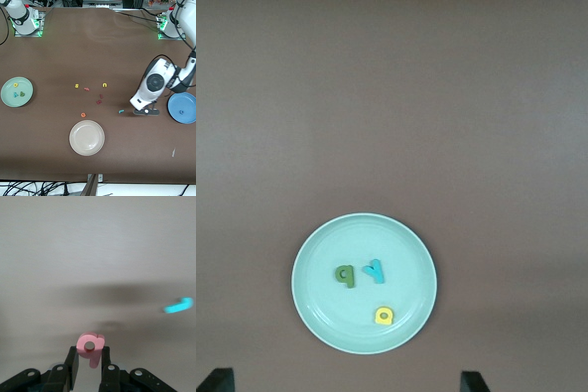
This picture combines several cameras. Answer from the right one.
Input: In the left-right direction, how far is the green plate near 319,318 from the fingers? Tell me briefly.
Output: 2.6 inches left or so.
